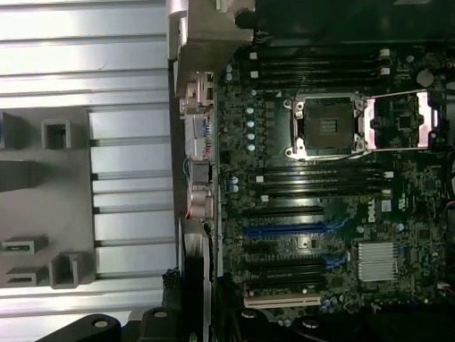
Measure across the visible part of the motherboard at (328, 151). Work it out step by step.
Physical span ≈ 30.4 cm
Opposite edges: (328, 48), (328, 312)
Span in the image = 312 − 48 = 264 px
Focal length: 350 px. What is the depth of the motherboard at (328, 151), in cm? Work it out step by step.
Distance from the camera = focal length × physical span / span in the image = 350 × 30.4 / 264 = 40.3 cm
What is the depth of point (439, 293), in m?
0.416
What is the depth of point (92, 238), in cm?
41.5
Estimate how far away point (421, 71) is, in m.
0.400
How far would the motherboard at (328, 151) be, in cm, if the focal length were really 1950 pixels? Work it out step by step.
Distance from the camera = focal length × physical span / span in the image = 1950 × 30.4 / 264 = 224.5 cm
